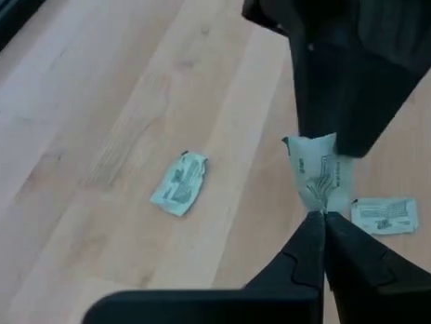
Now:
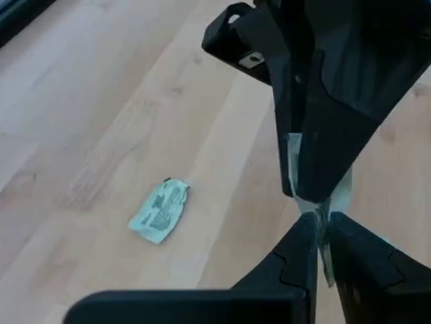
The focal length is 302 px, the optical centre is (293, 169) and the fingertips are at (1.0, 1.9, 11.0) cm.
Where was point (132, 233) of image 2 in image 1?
[155, 207]
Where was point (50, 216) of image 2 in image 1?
[77, 195]
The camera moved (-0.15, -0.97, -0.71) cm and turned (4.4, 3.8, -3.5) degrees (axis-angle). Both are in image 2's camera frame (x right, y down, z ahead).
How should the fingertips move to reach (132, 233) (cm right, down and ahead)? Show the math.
In image 1: (155, 207)
Lens distortion: small
Without the rotation = (155, 207) rotated by (-4.4, -3.8, 3.5) degrees = (125, 223)
Parallax in y = 223 - 233 = -10 px
Pixels from centre = 223 - 169 = 54 px
Depth = (focal length × move down - pixels from centre × move ahead) / parallax = (302 × (-0.97) - 54 × (-0.71)) / (-10) = (-292.94 - (-38.34)) / (-10) = -254.6 / (-10) = 25.5 cm
Right of the camera = (x - centre x) × depth / focal length = (132 - 293) × 25.5 / 302 = -13.6 cm
Down from the camera = (y - centre y) × depth / focal length = (233 - 169) × 25.5 / 302 = 5.4 cm
Offset = (right, down, depth) - fingertips = (-13.6, 5.4, 25.5) - (1.0, 1.9, 11.0) = (-14.6, 3.5, 14.5) cm
Would the fingertips close on that exact spot? no
